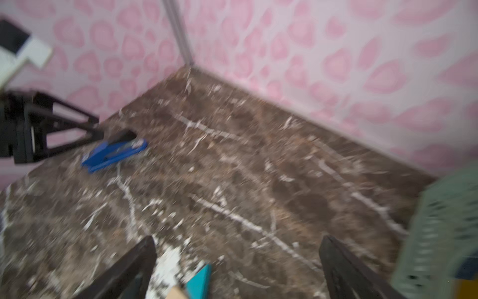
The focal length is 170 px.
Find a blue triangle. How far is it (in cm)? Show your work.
Position in the image: (198, 284)
Edge pixels: (190, 280), (209, 282)
Size in pixels = sqrt((209 - 190)^2 + (282 - 280)^2) = 19 px
Actual size ≈ 3.0 cm
Depth = focal length * actual size / size in pixels = 170 * 3.0 / 19 = 26.8 cm
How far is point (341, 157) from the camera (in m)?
0.371
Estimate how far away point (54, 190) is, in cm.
41.1
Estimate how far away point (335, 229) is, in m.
0.297
